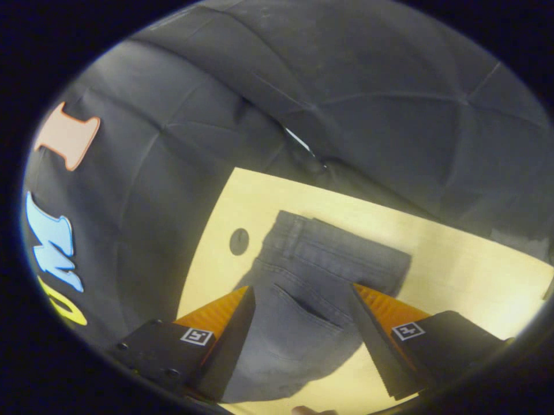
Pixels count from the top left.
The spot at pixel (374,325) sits 73 millimetres from the camera.
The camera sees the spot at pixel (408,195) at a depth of 528 millimetres.
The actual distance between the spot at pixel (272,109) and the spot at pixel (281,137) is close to 134 millimetres.
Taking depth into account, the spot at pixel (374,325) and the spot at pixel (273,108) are 507 millimetres apart.
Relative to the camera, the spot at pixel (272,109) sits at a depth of 434 millimetres.
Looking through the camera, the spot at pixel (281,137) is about 559 millimetres away.
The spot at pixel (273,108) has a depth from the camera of 424 millimetres.
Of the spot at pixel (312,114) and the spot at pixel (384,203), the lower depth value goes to the spot at pixel (312,114).
